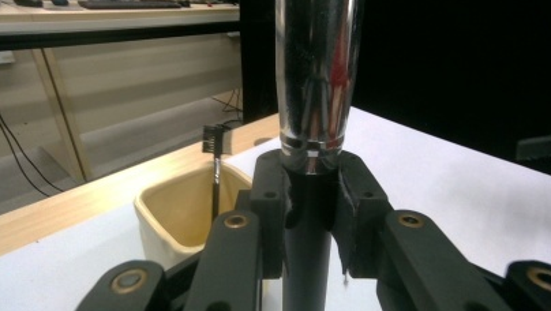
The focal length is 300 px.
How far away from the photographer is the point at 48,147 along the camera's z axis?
1.26 m

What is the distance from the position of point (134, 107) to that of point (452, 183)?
142.5 centimetres

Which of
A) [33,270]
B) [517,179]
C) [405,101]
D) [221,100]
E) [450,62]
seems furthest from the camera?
[221,100]

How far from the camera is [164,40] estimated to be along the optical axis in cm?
143.5

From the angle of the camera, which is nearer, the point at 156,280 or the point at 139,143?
the point at 156,280

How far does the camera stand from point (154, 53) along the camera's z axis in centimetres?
142.3

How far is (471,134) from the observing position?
85.5 centimetres

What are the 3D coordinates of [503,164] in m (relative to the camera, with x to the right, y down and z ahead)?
(0.392, 0.015, 0.500)

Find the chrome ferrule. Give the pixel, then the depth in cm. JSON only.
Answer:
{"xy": [318, 74], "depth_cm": 7.2}

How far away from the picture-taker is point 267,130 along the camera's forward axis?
588mm

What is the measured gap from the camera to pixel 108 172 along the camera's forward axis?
59.80 inches

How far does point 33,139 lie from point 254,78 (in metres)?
0.95

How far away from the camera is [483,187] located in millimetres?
439

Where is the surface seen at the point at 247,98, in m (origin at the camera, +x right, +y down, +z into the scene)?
(-0.141, -0.286, 1.500)

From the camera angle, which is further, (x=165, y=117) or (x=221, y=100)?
(x=221, y=100)

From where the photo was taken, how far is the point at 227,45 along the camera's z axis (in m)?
1.74

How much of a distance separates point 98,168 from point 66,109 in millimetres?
385

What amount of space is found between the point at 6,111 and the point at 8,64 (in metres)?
0.17
